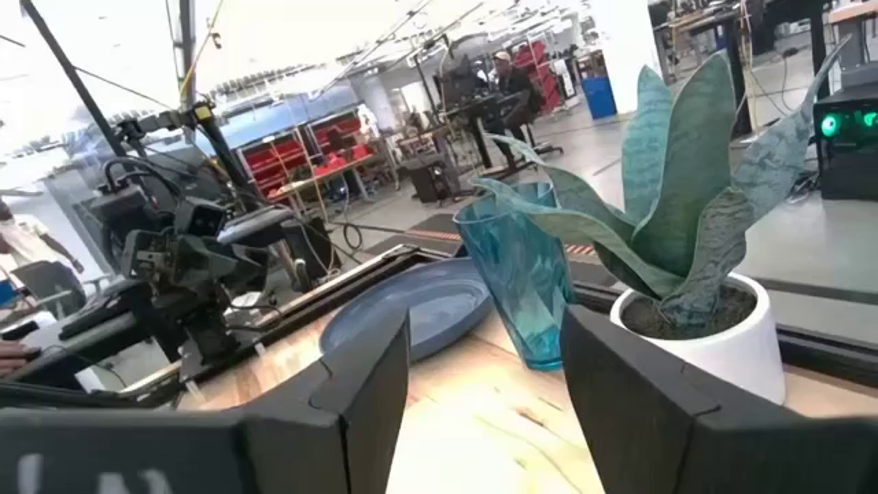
Input: How far must you still advance to be level with the potted plant, in meters?
Output: Around 0.139 meters
Input: Looking at this frame, how far are the fingertips from the white plant pot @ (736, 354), in meters?
Output: Around 0.230 meters
Input: Side of the potted plant with respect to the end effector: left or right?
Output: Right
